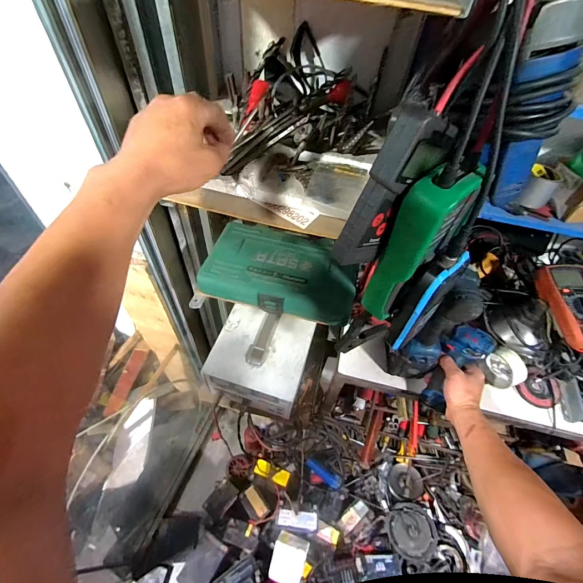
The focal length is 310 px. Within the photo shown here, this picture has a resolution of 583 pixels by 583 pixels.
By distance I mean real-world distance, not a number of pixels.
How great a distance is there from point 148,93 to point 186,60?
0.077m

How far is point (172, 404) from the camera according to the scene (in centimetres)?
133.9

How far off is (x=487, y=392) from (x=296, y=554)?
89.7 cm

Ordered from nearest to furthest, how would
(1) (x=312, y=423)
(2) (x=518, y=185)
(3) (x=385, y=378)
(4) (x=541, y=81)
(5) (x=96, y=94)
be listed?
(4) (x=541, y=81) < (2) (x=518, y=185) < (5) (x=96, y=94) < (3) (x=385, y=378) < (1) (x=312, y=423)

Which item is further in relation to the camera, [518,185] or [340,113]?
[340,113]

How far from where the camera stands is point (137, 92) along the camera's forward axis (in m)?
0.465

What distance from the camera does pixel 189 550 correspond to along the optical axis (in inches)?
45.51

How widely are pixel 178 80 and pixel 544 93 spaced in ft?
1.438

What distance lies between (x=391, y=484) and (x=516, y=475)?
106.2 centimetres

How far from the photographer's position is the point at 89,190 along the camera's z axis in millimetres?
252

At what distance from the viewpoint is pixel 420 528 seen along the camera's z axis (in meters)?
1.156

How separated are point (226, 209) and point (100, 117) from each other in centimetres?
25.9

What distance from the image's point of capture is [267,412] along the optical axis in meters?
0.727

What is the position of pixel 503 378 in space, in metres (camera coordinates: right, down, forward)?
(0.464, 0.192, 0.678)

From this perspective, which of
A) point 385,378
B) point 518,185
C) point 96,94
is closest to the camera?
point 518,185

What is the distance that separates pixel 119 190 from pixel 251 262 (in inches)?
13.20

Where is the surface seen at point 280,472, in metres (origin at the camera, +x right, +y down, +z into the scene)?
(-0.040, 0.670, 1.144)

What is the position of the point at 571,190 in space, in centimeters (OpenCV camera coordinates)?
(58.7, -21.2, 65.0)

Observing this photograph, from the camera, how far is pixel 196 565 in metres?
1.020

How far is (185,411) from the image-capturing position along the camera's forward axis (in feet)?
4.395

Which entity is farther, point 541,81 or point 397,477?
point 397,477

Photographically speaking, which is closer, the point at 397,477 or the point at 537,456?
the point at 537,456

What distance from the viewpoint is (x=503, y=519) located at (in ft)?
1.282
